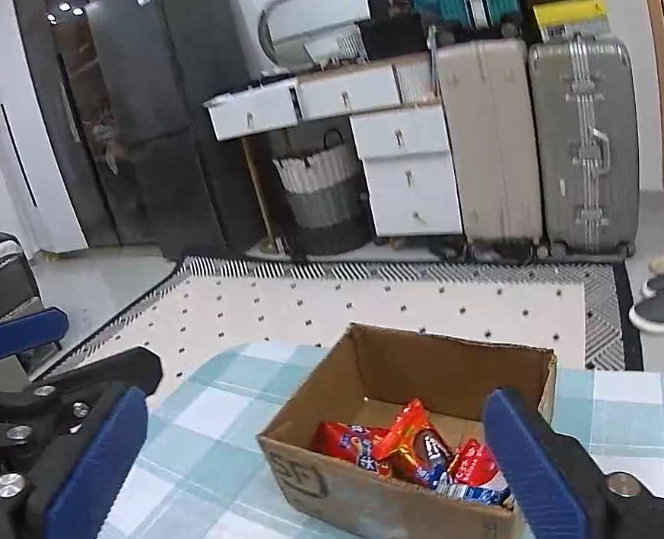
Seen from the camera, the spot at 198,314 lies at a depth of 6.7 feet.
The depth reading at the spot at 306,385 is 1.4 feet.
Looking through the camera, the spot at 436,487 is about 1.2 feet away.
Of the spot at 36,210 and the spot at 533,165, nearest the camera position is the spot at 533,165.
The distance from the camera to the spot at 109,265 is 9.7 feet.
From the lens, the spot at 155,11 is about 6.4 feet away.
